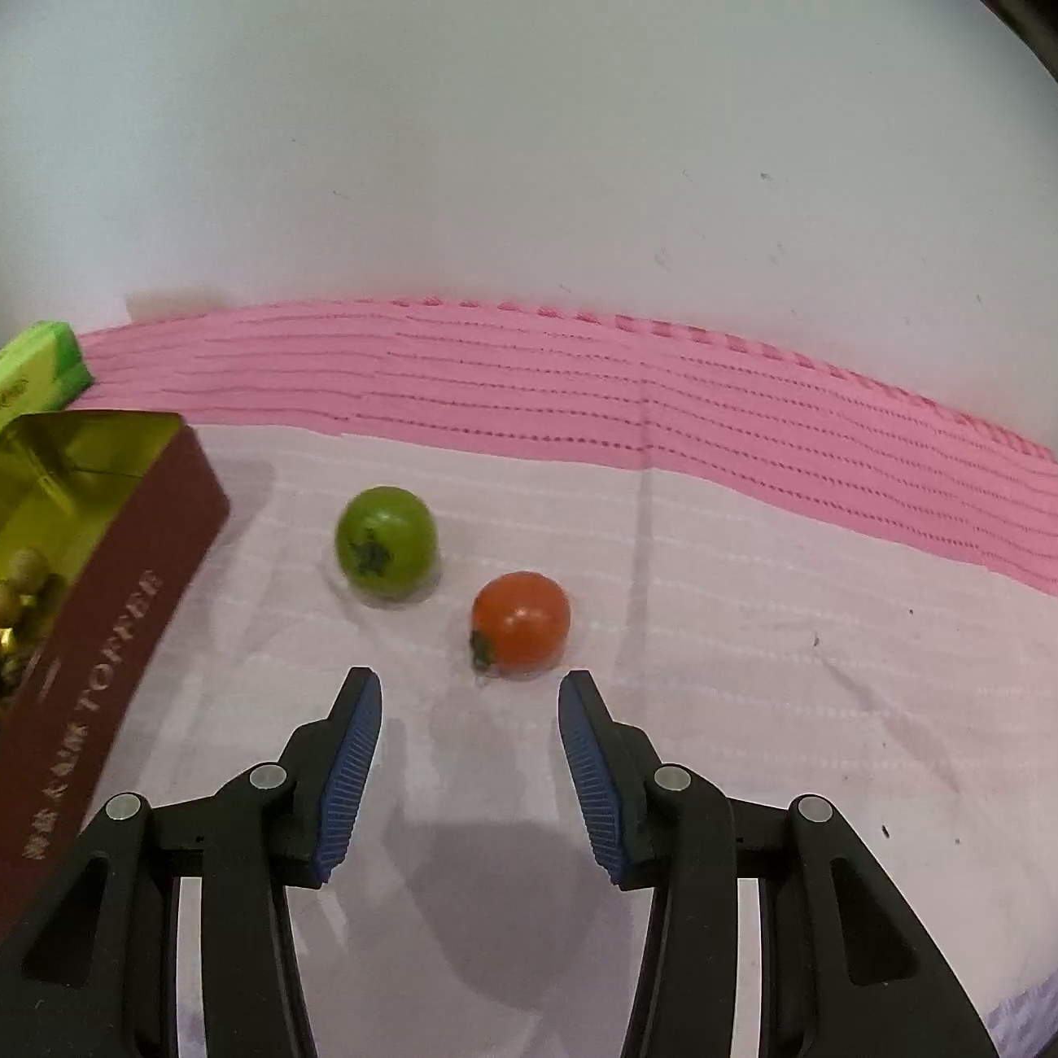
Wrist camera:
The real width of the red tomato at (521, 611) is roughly 1.2 in.
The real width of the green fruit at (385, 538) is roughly 1.3 in.
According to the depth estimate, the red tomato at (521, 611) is 5.8 in from the camera.
